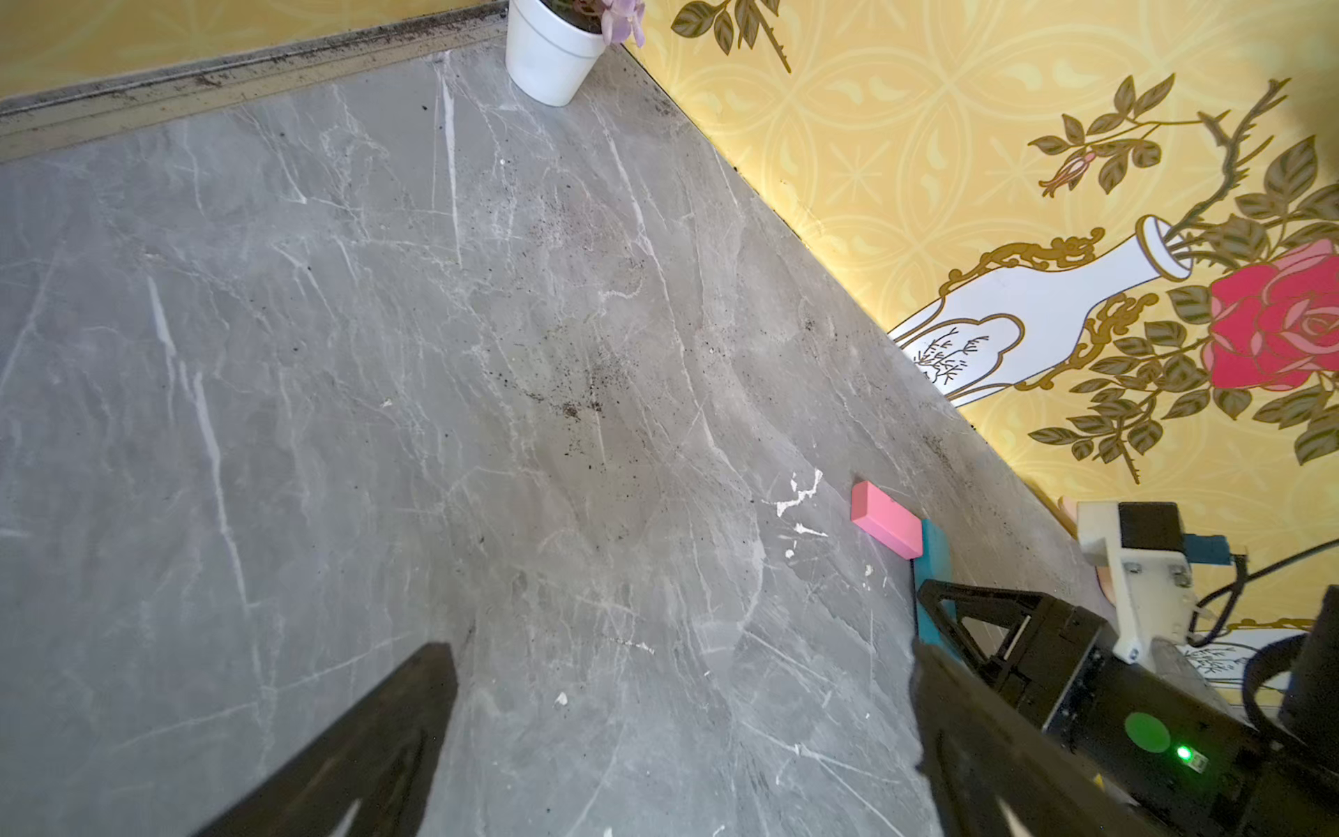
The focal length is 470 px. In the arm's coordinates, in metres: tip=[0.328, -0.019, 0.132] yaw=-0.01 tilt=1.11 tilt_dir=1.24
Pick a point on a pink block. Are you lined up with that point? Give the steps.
Pink block: pixel (876, 513)
Spot straight below the gripper: (504, 688)
Offset right in the picture ≈ 0.237 m
Offset up in the picture ≈ 0.105 m
Picture right, in the arm's axes = (cos(yaw), sin(yaw)) = (cos(-0.01), sin(-0.01)) = (1.000, -0.010)
Picture up, in the arm's axes = (-sin(yaw), cos(yaw)) = (0.010, 1.000)
Move = offset right * picture right + offset up * picture up = 0.237 * (1.000, -0.010) + 0.105 * (0.010, 1.000) = (0.238, 0.103) m
Target = tip + move = (0.328, -0.019) + (0.238, 0.103) = (0.566, 0.084) m
Distance to move = sqrt(0.238^2 + 0.103^2) = 0.259 m
Lined up (within 0.02 m)? 0.259 >= 0.02, so no
